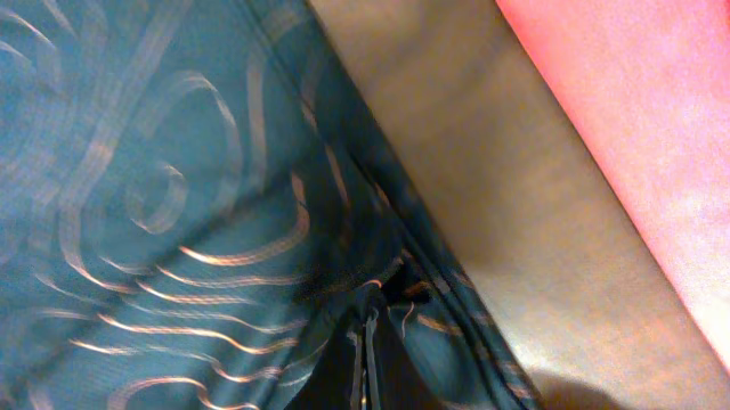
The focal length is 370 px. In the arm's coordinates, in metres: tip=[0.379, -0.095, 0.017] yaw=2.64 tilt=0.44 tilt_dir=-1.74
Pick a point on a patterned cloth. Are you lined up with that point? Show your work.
Patterned cloth: at (211, 206)
Going straight down, the gripper lands at: (373, 309)
Error right in the image ≈ -0.058 m
Error up in the image ≈ 0.032 m
Image right, in the arm's axes = (cos(yaw), sin(yaw)) = (cos(2.64), sin(2.64)) = (-0.877, 0.481)
Image up, in the arm's axes = (-sin(yaw), cos(yaw)) = (-0.481, -0.877)
Move = error right · image right + error up · image up = -0.058 · (-0.877, 0.481) + 0.032 · (-0.481, -0.877) = (0.035, -0.056) m
Target = tip + move = (0.379, -0.095) + (0.035, -0.056) = (0.414, -0.151) m
Distance to move = √(0.035² + (-0.056)²) = 0.066 m
Lined up (within 0.02 m)? 0.066 ≥ 0.02, so no
